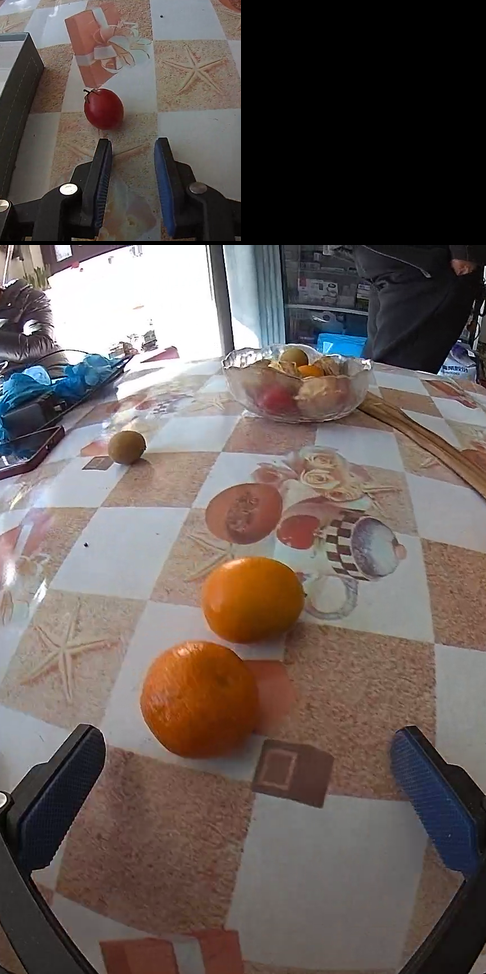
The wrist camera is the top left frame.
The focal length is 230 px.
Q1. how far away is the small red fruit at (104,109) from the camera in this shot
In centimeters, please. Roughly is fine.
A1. Around 12 centimeters.

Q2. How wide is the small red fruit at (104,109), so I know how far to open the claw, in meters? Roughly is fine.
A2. Around 0.02 meters.

